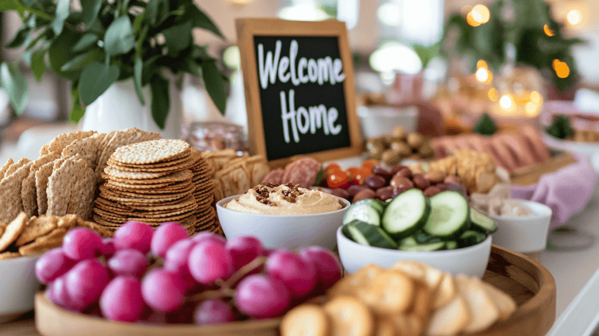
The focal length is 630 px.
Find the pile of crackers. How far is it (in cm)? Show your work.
Location: (155, 188)
Edge pixels: (99, 190), (213, 185)
Apparent size = sqrt((213 - 99)**2 + (190 - 185)**2) = 114 px
Actual size ~ 10.5 cm
Depth = focal length * actual size / apparent size = 630 * 10.5 / 114 = 58.0 cm
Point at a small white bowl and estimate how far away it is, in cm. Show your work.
Location: (433, 259)
Edge pixels: (339, 253), (488, 260)
Apparent size = sqrt((488 - 339)**2 + (260 - 253)**2) = 149 px
Actual size ~ 11.5 cm
Depth = focal length * actual size / apparent size = 630 * 11.5 / 149 = 48.6 cm
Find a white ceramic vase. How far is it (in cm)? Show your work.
Location: (131, 110)
Edge pixels: (86, 109), (182, 112)
Apparent size = sqrt((182 - 86)**2 + (112 - 109)**2) = 96 px
Actual size ~ 12.3 cm
Depth = focal length * actual size / apparent size = 630 * 12.3 / 96 = 80.7 cm
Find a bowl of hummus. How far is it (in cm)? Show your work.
Location: (283, 216)
Edge pixels: (217, 212), (342, 218)
Apparent size = sqrt((342 - 217)**2 + (218 - 212)**2) = 125 px
Actual size ~ 11.3 cm
Depth = focal length * actual size / apparent size = 630 * 11.3 / 125 = 57.0 cm
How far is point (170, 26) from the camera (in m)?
0.811
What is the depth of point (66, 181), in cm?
55.9
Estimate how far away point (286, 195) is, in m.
0.586
